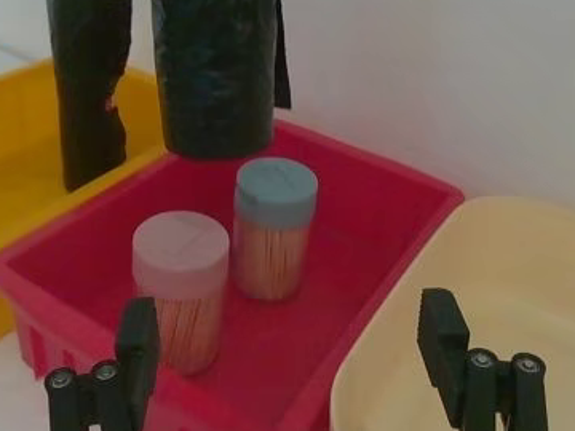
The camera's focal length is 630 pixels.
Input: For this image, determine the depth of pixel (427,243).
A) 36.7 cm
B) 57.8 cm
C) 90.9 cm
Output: A
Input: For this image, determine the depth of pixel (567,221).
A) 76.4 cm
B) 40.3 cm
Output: B
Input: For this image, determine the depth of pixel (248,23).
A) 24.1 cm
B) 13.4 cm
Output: A
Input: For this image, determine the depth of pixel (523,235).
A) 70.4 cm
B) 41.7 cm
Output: B
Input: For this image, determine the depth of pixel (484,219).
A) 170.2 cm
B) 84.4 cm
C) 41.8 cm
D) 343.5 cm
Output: C
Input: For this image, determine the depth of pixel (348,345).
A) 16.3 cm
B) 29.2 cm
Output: B
